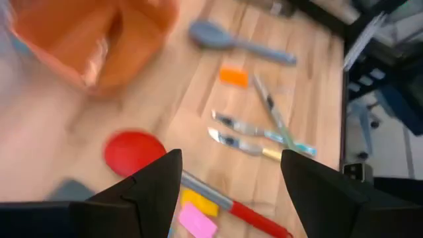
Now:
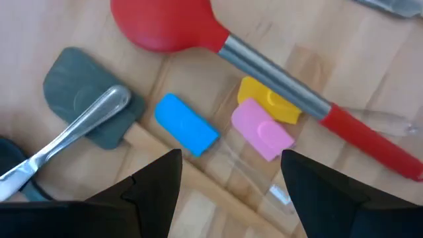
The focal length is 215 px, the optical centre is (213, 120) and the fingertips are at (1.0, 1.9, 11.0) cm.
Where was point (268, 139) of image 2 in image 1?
[202, 228]
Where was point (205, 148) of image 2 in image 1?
out of view
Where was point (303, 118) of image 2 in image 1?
[220, 211]
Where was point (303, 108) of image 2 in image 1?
[219, 203]
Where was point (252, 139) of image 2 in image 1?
[192, 230]
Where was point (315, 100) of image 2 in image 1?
[224, 199]
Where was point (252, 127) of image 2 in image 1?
[192, 222]
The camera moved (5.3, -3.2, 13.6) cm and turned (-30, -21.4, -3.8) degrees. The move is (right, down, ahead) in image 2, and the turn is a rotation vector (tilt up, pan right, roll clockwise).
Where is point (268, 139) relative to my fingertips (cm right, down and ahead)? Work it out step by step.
Match in image 1: (202, 228)
Lens distortion: small, but the parallax is too slight for a reliable depth
Depth: about 19.7 cm
Right of the camera = (x - centre x) * depth / focal length = (268 - 213) * 19.7 / 215 = 5.0 cm
Down from the camera = (y - centre y) * depth / focal length = (139 - 120) * 19.7 / 215 = 1.7 cm
Offset = (right, down, depth) - fingertips = (5.0, 1.7, 19.7) - (1.0, 1.9, 11.0) = (4.0, -0.2, 8.7) cm
Between the fingers? no
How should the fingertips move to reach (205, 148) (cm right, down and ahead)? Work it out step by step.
Match in image 1: out of view, so can't triangulate
Depth: about 19.7 cm
Right of the camera = (x - centre x) * depth / focal length = (205 - 213) * 19.7 / 215 = -0.7 cm
Down from the camera = (y - centre y) * depth / focal length = (148 - 120) * 19.7 / 215 = 2.6 cm
Offset = (right, down, depth) - fingertips = (-0.7, 2.6, 19.7) - (1.0, 1.9, 11.0) = (-1.7, 0.7, 8.7) cm
Between the fingers? no
